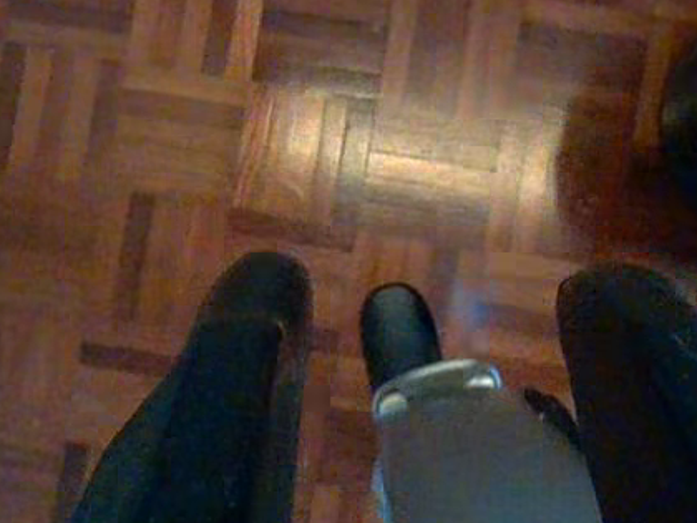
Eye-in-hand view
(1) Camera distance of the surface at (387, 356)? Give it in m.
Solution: 0.588 m
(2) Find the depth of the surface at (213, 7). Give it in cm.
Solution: 63.3 cm
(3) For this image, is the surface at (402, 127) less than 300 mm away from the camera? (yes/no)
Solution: no
